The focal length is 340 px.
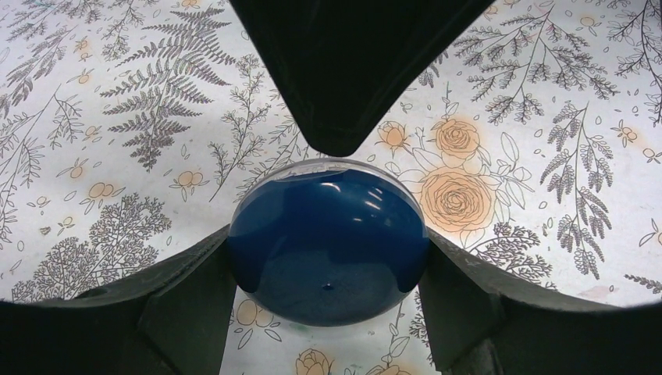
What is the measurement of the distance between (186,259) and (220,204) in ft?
0.345

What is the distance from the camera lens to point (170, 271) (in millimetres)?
91

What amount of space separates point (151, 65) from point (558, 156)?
0.293m

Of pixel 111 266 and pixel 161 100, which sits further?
pixel 161 100

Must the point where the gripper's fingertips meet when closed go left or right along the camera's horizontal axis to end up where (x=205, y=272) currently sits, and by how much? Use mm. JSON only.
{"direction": "left", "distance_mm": 37}

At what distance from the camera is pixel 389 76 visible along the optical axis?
7.2 centimetres

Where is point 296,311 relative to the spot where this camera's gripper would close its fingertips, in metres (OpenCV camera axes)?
(-0.011, 0.025, -0.027)

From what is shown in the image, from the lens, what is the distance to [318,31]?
6.6 centimetres

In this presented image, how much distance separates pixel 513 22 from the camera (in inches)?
9.54

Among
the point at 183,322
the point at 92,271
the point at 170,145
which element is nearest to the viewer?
the point at 183,322

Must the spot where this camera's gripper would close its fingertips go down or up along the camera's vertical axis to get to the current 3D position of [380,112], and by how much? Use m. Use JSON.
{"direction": "up", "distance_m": 0.038}

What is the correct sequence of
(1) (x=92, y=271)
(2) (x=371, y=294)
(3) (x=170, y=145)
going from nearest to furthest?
1. (2) (x=371, y=294)
2. (1) (x=92, y=271)
3. (3) (x=170, y=145)

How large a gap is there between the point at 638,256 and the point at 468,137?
10.3cm

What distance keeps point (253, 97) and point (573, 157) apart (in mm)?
206

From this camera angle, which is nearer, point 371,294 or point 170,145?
point 371,294

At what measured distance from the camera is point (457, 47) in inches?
9.33

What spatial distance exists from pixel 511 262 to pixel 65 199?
0.887ft

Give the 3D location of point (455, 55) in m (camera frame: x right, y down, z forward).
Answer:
(0.086, -0.095, 0.234)

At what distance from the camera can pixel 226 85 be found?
0.800 feet

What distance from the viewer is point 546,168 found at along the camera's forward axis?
0.627ft

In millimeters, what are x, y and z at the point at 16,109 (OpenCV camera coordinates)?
(-243, -62, 255)

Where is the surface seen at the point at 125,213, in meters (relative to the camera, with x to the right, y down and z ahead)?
(-0.129, 0.014, 0.207)

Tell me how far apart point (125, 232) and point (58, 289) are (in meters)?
0.045

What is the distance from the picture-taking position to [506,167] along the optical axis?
194mm

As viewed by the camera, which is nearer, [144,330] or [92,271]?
[144,330]

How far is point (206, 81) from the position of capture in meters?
0.248

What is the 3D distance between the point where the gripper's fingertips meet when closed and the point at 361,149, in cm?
7.7
